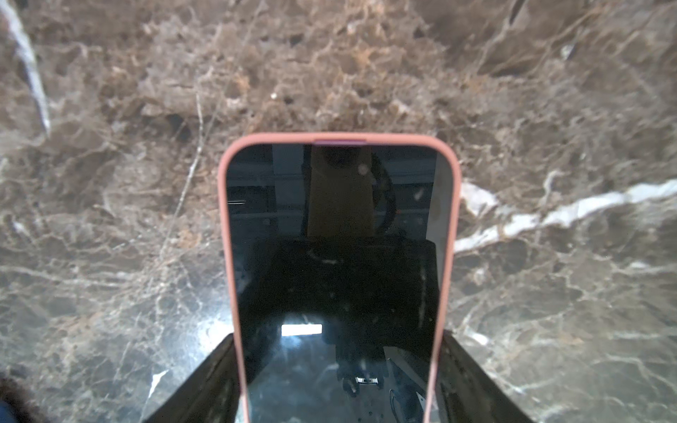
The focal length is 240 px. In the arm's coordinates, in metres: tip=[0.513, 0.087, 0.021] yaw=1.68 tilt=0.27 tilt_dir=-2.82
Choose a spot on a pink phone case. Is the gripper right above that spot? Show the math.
Pink phone case: pixel (336, 238)
Going straight down, the gripper lands at: (335, 344)
Gap right in the image ≈ 0.001 m
Gap up in the image ≈ 0.043 m
Image right, in the arm's axes = (cos(yaw), sin(yaw)) = (cos(1.68), sin(1.68)) = (-0.109, 0.994)
Image up, in the arm's axes = (-sin(yaw), cos(yaw)) = (-0.994, -0.109)
Move = gap right * image right + gap up * image up = 0.001 * (-0.109, 0.994) + 0.043 * (-0.994, -0.109) = (-0.043, -0.004) m
Goal = tip + move = (0.513, 0.087) + (-0.043, -0.004) = (0.470, 0.083) m
Distance to move = sqrt((-0.043)^2 + (-0.004)^2) = 0.043 m
Lined up (within 0.02 m)? 0.043 >= 0.02, so no
